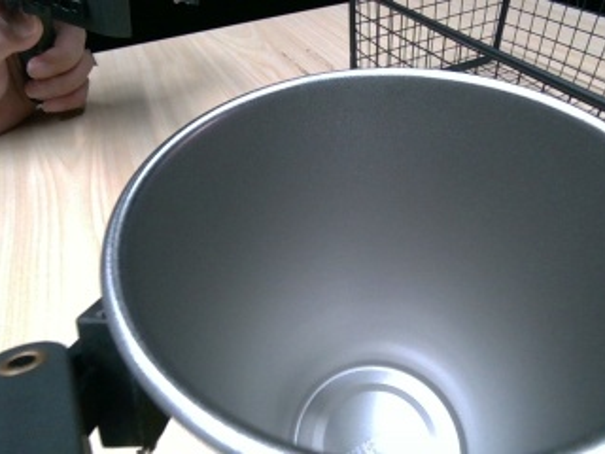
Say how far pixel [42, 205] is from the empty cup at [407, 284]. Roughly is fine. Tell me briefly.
Between pixel [42, 205] and the empty cup at [407, 284], the distance is 238 millimeters.
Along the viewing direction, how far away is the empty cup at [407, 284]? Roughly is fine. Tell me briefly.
From the viewpoint of this photo, the empty cup at [407, 284] is 104 millimeters away.
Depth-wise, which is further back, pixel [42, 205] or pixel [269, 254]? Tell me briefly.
Measured from the camera, the farther of pixel [42, 205] and pixel [269, 254] is pixel [42, 205].
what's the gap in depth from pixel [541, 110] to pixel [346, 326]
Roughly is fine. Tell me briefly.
The camera's distance to pixel [346, 326] is greater than its distance to pixel [541, 110] by 38 millimeters.
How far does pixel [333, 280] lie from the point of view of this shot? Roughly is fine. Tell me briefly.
Along the camera's viewing axis, pixel [333, 280] is 105 millimeters out.
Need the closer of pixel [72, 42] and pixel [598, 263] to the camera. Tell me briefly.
Of pixel [72, 42] and pixel [598, 263], the shallower in depth is pixel [598, 263].
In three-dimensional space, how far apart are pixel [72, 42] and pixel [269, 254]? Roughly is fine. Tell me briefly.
The distance separating pixel [72, 42] and pixel [269, 254] is roughly 286 millimeters.
